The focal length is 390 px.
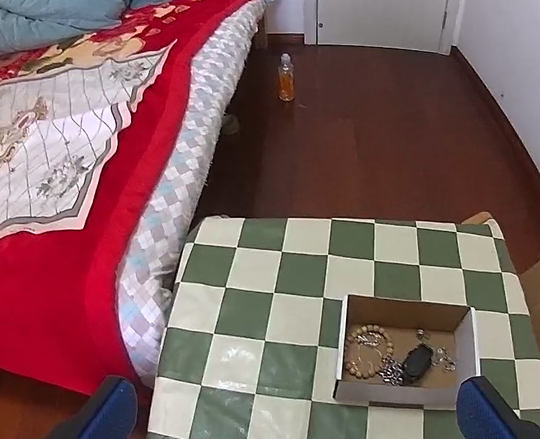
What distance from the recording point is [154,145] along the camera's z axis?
779 millimetres

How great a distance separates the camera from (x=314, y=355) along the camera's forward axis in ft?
1.637

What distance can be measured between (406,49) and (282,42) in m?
0.777

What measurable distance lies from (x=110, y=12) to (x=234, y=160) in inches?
37.38

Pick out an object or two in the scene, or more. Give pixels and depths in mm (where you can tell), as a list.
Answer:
- silvery chain (395, 372)
- shallow open cardboard box (468, 350): 434 mm
- wooden bead bracelet (359, 350)
- red blanket (32, 284): 556 mm
- bottle (287, 78): 1704 mm
- green-and-cream checkered table (266, 431): 432 mm

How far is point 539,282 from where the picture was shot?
853mm

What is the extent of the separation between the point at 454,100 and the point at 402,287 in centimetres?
159.7

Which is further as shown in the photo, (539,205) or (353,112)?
(353,112)

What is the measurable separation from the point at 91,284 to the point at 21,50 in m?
1.591

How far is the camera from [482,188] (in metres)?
1.334

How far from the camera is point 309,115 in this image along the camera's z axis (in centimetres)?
168.8

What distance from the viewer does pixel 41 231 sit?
1.989 ft

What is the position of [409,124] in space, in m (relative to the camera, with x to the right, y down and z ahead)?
(0.607, -0.433, 1.620)

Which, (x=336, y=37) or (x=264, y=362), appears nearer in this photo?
(x=264, y=362)

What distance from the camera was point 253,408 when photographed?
17.88 inches

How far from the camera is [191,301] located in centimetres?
56.9

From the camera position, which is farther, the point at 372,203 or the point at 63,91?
the point at 372,203

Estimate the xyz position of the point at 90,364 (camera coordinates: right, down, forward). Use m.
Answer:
(-0.327, 0.250, 0.611)
